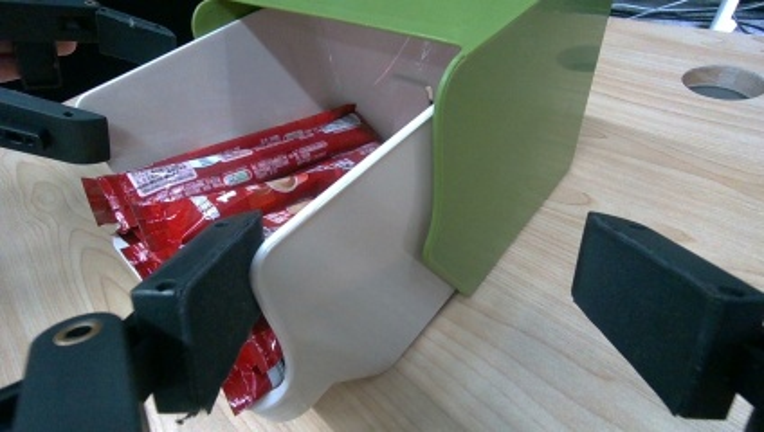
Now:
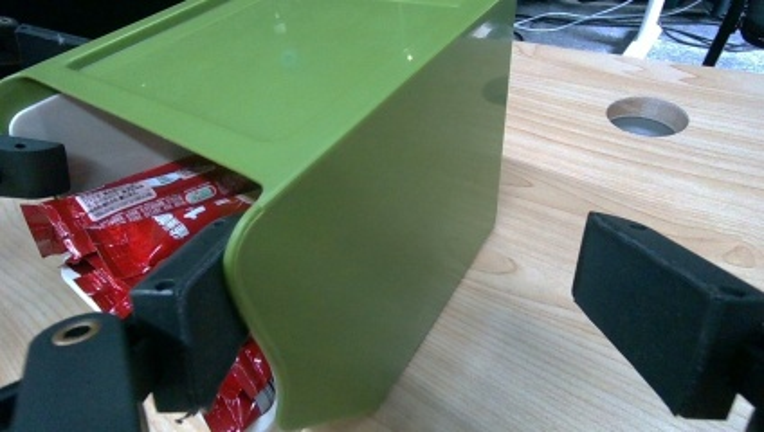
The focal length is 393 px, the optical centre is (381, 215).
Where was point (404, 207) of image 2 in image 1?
[525, 106]
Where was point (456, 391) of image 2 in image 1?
[537, 289]
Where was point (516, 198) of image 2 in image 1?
[590, 147]
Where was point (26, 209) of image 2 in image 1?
moved
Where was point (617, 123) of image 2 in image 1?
[692, 89]
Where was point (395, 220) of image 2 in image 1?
[518, 114]
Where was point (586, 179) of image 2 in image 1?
[659, 133]
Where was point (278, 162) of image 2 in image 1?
[466, 34]
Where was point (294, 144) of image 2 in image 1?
[473, 26]
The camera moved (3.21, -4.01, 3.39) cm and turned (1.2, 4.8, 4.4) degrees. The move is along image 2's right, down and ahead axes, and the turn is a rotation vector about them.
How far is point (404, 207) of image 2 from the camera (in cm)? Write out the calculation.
Same point in image 1: (525, 106)
Lens distortion: small
Without the rotation = (525, 106) rotated by (-1.2, -4.8, -4.4) degrees = (480, 108)
Disparity in y = 108 - 207 = -99 px
Pixels from centre = 108 - 215 = -107 px
Depth = (focal length × move down - pixels from centre × move ahead) / disparity = (393 × (-4.01) - (-107) × 3.39) / (-99) = (-1575.93 - (-362.73)) / (-99) = -1213.2 / (-99) = 12.3 cm
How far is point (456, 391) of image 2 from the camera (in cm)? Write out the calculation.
Same point in image 1: (537, 289)
Lens distortion: small
Without the rotation = (537, 289) rotated by (-1.2, -4.8, -4.4) degrees = (506, 285)
Disparity in y = 285 - 391 = -106 px
Pixels from centre = 285 - 215 = 70 px
Depth = (focal length × move down - pixels from centre × move ahead) / disparity = (393 × (-4.01) - 70 × 3.39) / (-106) = (-1575.93 - 237.3) / (-106) = -1813.23 / (-106) = 17.1 cm
